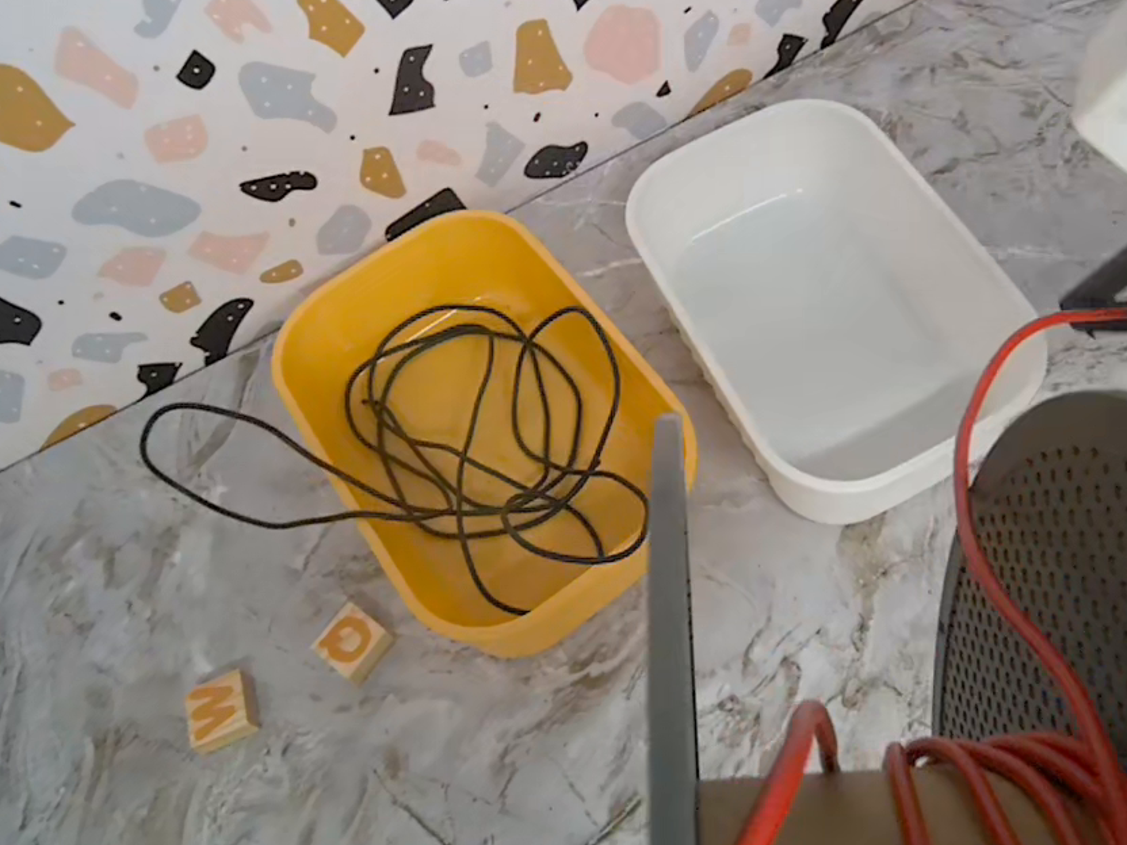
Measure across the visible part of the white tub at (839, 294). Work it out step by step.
True size: about 16.6 cm
Edges: (708, 376), (960, 223)
Size in the image = sqrt((960 - 708)^2 + (376 - 223)^2) = 295 px
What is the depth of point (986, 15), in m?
0.683
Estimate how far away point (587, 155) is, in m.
0.666
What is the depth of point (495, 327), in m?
0.579
